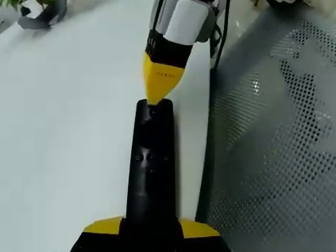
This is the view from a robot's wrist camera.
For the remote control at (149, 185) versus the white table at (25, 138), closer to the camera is the remote control.
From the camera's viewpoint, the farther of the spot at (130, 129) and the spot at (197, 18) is the spot at (130, 129).
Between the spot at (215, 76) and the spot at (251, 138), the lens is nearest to the spot at (251, 138).
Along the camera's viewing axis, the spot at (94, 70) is 0.223 meters out.
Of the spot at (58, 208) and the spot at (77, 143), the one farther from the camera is the spot at (77, 143).
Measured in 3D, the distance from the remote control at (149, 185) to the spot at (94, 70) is 0.192 meters.
